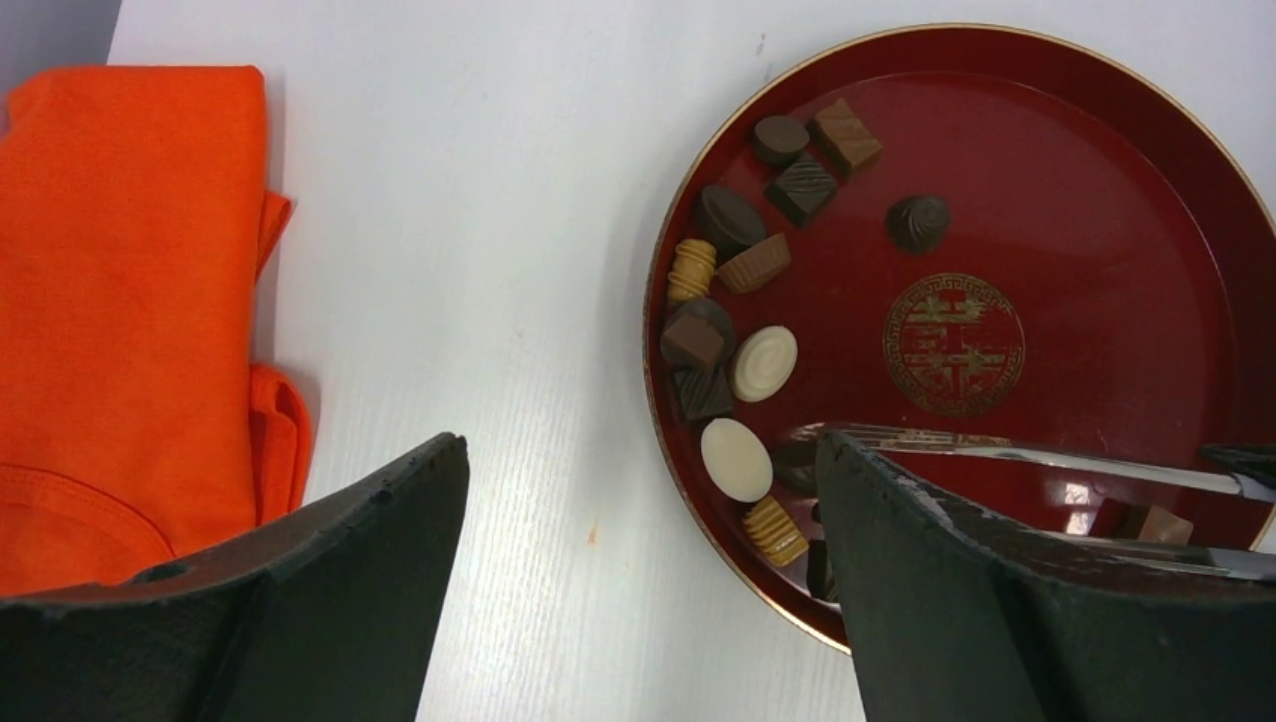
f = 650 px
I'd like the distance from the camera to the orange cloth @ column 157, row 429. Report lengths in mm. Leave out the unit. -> 289
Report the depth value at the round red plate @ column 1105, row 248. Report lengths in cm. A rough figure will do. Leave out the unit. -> 32
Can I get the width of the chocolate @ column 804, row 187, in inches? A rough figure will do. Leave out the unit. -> 1
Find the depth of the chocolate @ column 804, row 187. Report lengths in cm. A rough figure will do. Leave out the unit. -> 31
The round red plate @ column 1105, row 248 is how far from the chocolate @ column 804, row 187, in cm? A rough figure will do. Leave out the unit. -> 16
